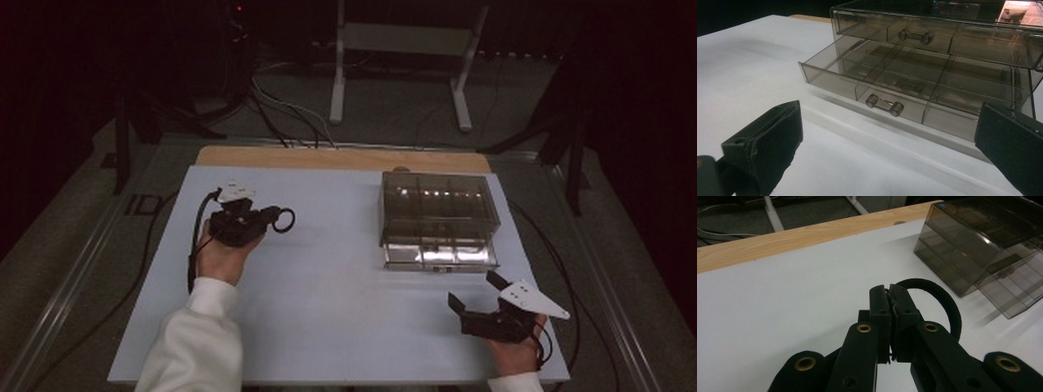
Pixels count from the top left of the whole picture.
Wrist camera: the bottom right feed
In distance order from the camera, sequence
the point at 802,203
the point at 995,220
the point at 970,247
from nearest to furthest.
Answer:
1. the point at 970,247
2. the point at 995,220
3. the point at 802,203

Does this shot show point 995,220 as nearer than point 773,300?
No

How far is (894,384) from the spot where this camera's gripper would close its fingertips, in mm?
142

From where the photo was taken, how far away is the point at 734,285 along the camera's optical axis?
0.27 m

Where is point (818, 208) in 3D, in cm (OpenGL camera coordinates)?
(-47.8, 80.0, -164.9)

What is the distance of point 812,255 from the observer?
1.080ft

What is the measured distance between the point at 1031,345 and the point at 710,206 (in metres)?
2.14

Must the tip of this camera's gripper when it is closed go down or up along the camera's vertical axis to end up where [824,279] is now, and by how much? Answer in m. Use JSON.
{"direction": "up", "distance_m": 0.032}

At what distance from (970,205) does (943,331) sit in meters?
0.37

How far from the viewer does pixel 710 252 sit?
329mm

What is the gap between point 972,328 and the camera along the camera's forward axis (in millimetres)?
275

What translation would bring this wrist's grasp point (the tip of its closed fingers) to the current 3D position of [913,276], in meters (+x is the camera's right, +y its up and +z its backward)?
(0.069, 0.040, -0.214)

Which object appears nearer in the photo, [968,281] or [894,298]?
[894,298]

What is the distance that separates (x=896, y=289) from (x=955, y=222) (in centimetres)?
22.2

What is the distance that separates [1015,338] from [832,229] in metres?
0.41

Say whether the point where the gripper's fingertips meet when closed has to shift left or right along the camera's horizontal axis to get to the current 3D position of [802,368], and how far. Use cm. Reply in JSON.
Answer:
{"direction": "left", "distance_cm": 3.2}

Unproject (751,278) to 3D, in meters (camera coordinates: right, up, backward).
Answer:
(-0.189, 0.024, -0.280)

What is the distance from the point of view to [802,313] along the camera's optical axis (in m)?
0.26

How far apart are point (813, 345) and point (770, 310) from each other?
3.26 inches

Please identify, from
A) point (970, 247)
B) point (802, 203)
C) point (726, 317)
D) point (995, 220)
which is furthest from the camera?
point (802, 203)

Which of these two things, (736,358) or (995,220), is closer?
(736,358)

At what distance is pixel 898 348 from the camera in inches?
3.26

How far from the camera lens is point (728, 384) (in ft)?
0.63

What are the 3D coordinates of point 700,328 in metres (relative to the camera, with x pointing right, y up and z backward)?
(-0.216, -0.043, -0.225)

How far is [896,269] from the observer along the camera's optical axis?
335 mm

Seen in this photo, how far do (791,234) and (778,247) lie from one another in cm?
4.8

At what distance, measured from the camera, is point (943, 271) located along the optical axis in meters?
0.32
